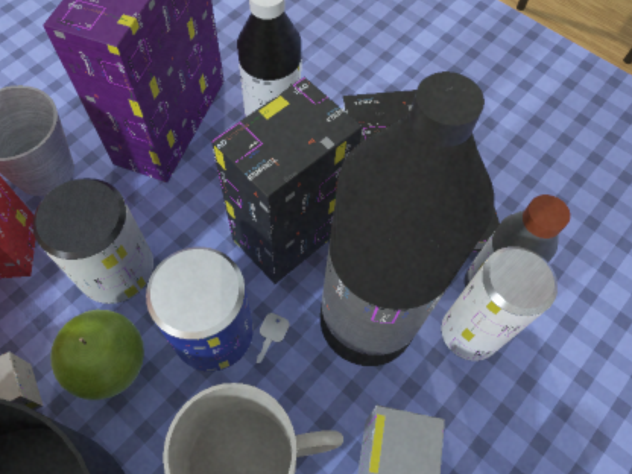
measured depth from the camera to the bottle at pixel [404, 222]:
11.5 inches
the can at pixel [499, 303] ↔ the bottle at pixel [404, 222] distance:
5.9 inches
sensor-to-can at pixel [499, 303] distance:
15.9 inches
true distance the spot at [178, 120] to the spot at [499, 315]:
13.9 inches
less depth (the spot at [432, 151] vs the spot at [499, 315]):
the spot at [432, 151]
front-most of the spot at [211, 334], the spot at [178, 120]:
the spot at [211, 334]
